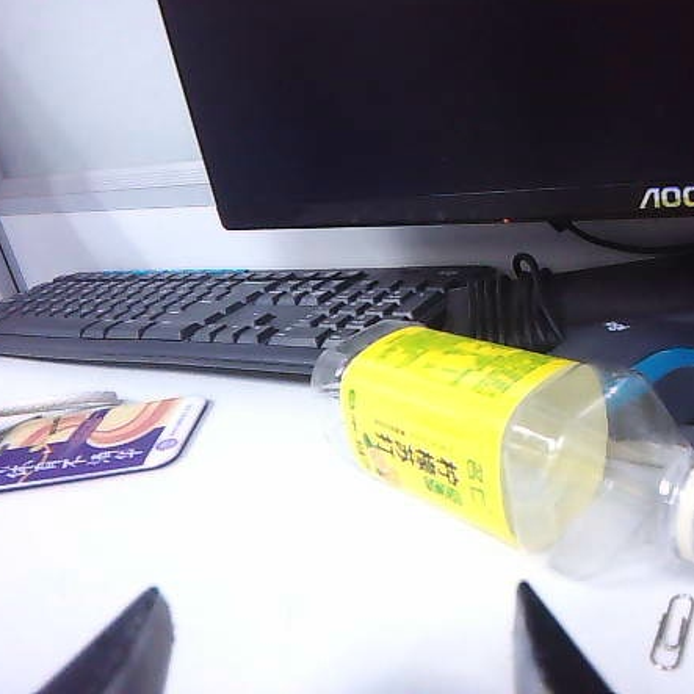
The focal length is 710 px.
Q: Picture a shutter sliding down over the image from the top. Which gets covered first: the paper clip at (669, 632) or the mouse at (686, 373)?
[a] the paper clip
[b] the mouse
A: [b] the mouse
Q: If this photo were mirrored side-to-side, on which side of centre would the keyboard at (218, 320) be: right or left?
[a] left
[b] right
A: [b] right
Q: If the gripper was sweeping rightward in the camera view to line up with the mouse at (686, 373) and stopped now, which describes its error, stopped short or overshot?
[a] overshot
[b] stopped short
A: [b] stopped short
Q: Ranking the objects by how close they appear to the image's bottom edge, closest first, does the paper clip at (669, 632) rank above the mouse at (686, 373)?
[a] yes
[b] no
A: [a] yes
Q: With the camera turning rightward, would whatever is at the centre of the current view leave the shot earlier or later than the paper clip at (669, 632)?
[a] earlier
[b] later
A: [a] earlier
